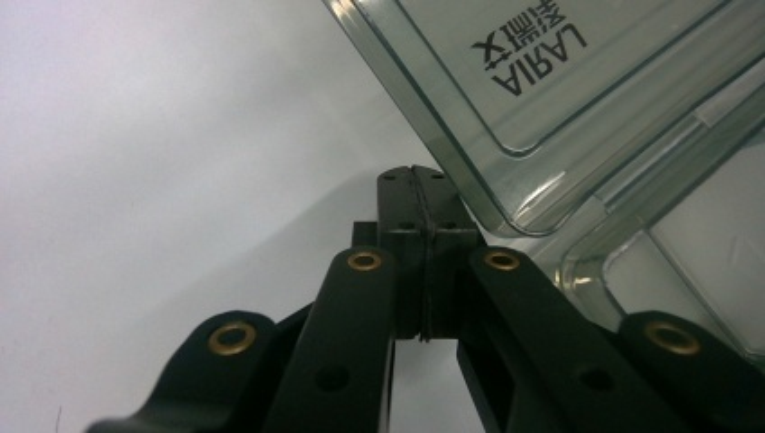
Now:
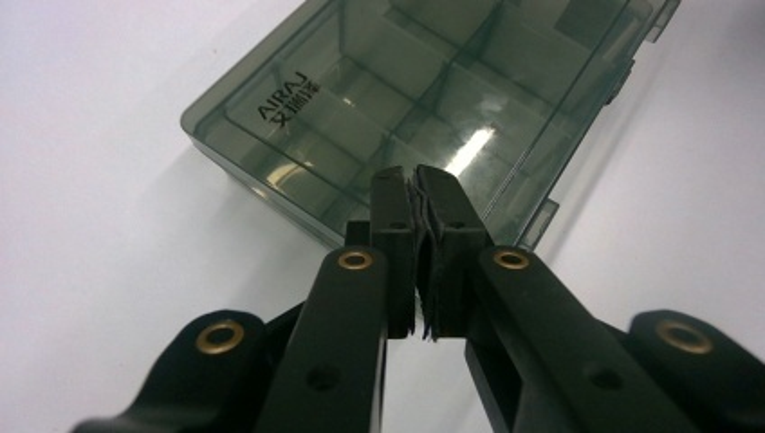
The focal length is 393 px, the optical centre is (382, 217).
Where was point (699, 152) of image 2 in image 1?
out of view
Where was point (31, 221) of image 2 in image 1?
[151, 279]
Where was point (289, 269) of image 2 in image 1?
out of view
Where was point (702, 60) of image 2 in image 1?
out of view
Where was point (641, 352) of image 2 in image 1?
on the gripper
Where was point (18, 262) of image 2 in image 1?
[116, 358]
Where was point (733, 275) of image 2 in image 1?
out of view
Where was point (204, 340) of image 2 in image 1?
on the gripper
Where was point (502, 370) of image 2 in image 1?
on the gripper
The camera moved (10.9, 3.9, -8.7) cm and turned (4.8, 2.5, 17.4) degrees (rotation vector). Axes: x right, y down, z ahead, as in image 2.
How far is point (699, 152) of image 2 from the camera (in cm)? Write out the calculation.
Same point in image 1: out of view, so can't triangulate
Depth ~ 22.5 cm
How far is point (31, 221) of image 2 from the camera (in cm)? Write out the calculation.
Same point in image 1: (151, 279)
Lens distortion: small
Without the rotation = (151, 279) rotated by (-4.8, -2.5, -17.4) degrees = (157, 388)
Shift in y = 388 - 221 = 167 px
Pixels from centre = 388 - 217 = 171 px
Depth = (focal length * move down - pixels from centre * move ahead) / shift = (393 * 3.9 - 171 * (-8.7)) / 167 = (1532.7 - (-1487.7)) / 167 = 3020.4 / 167 = 18.1 cm
